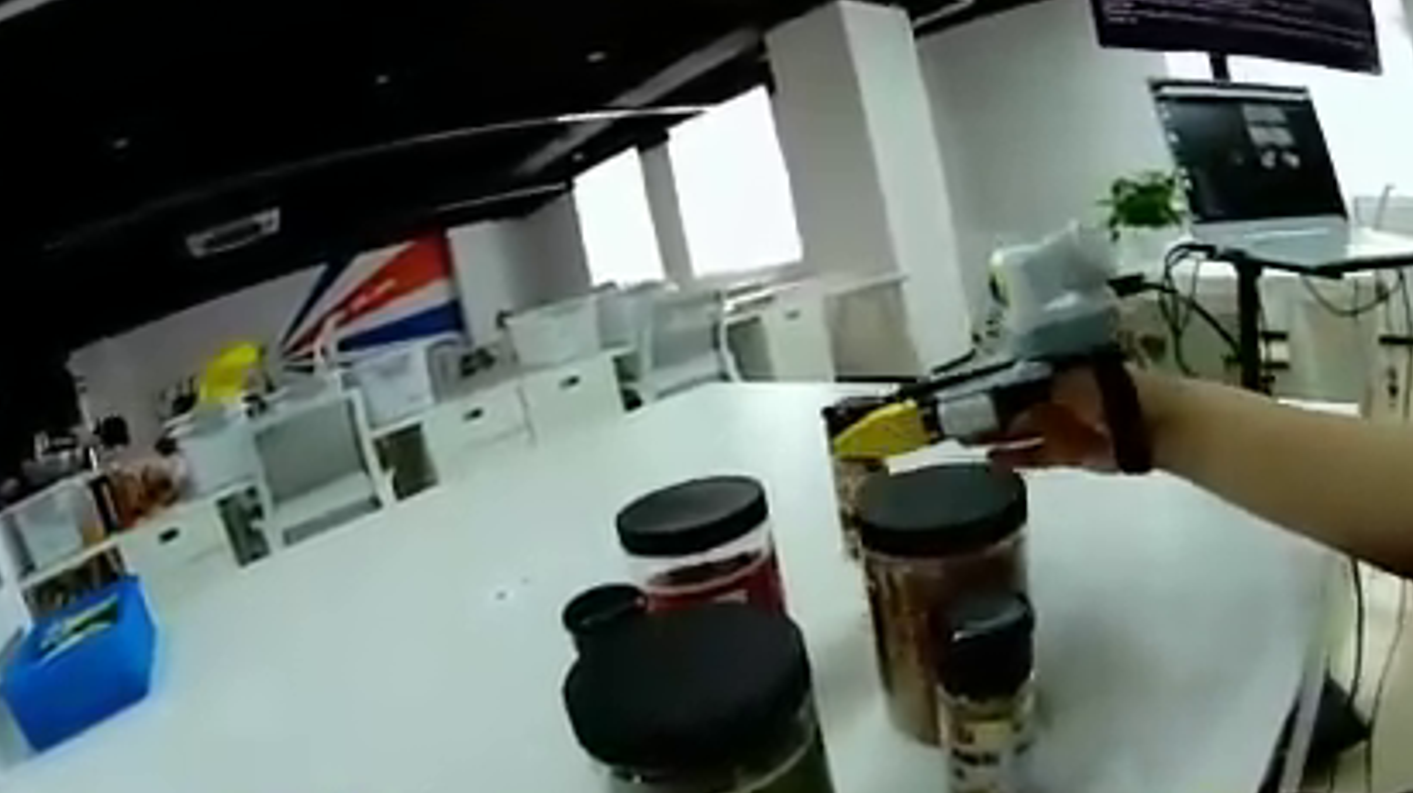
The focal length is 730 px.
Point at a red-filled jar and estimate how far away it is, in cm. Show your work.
Position in the image: (694, 536)
Edges: (622, 544), (770, 544)
Span in pixels = 770 - 622 = 148 px
Real span ≈ 7.8 cm
Distance from the camera = focal length · real span / span in pixels = 730 · 7.8 / 148 = 38.5 cm
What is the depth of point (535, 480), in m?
1.027
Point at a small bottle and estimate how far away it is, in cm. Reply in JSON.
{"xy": [983, 667], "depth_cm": 24.3}
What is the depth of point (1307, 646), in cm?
32.2
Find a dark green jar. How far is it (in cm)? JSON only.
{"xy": [694, 708], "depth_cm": 21.1}
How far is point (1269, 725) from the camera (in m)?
0.280
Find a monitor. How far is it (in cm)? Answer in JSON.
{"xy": [1252, 156], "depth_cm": 82.8}
